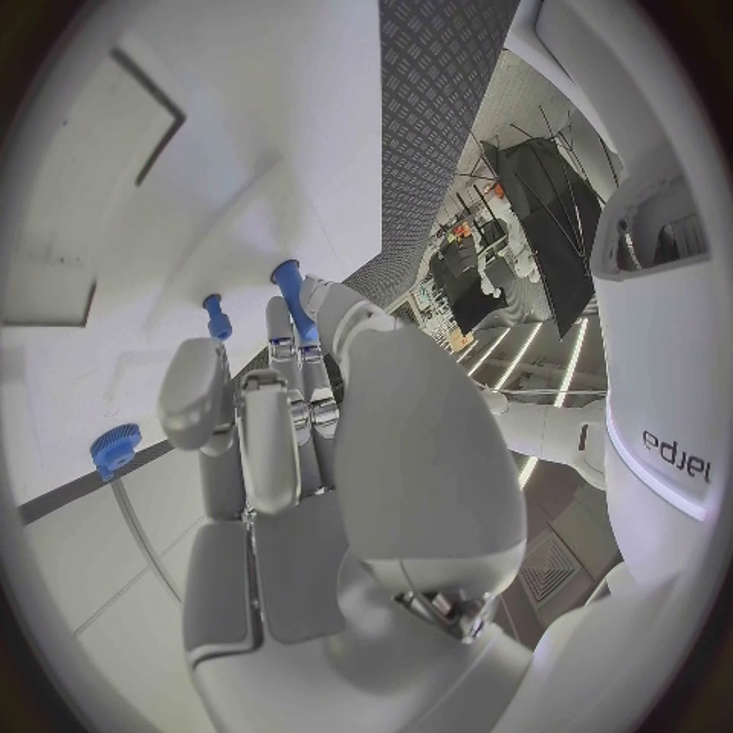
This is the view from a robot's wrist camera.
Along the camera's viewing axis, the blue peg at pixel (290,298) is 12.3 centimetres out.
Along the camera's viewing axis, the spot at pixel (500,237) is 161.0 centimetres out.
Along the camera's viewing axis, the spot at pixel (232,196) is 6.2 centimetres out.
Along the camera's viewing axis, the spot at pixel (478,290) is 255.1 centimetres out.
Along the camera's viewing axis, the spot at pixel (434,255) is 169.7 centimetres out.
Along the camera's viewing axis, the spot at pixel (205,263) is 7.8 centimetres out.
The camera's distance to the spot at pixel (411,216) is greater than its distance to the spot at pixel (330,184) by 9.9 centimetres.
